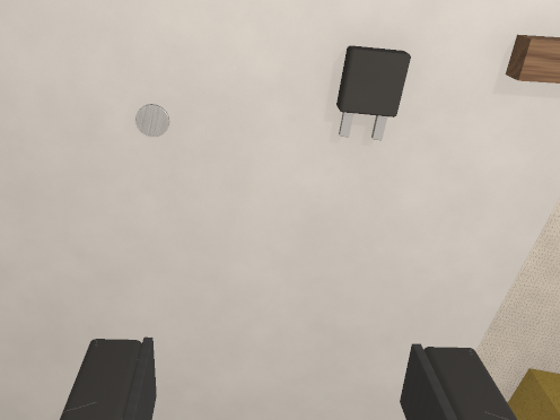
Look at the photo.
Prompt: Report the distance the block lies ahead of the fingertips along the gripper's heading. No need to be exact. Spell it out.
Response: Nineteen centimetres

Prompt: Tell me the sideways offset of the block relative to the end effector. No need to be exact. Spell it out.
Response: Right eighteen centimetres

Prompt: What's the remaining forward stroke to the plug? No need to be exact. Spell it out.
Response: Nineteen centimetres

